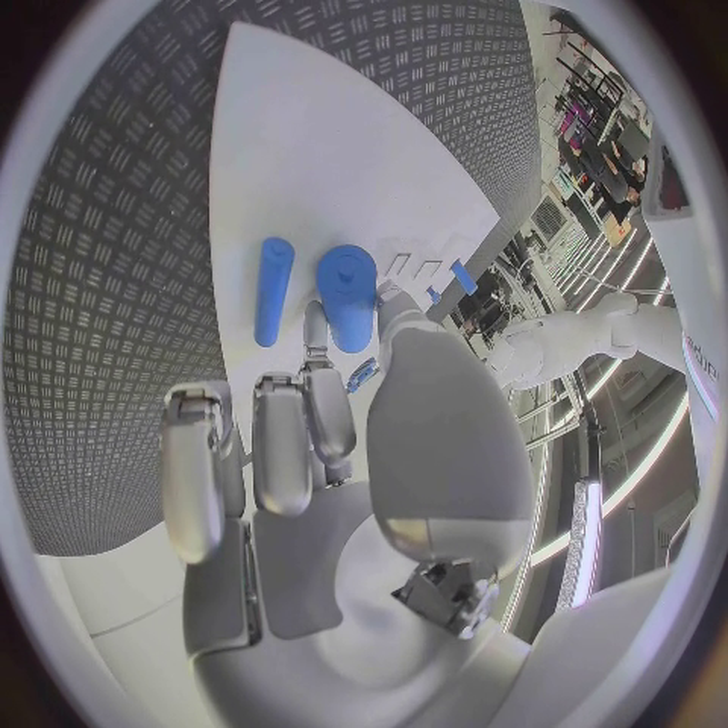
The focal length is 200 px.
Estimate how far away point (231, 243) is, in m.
0.071
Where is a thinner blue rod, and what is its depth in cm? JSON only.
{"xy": [270, 290], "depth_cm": 8.4}
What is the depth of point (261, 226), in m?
0.075
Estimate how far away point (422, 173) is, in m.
0.106
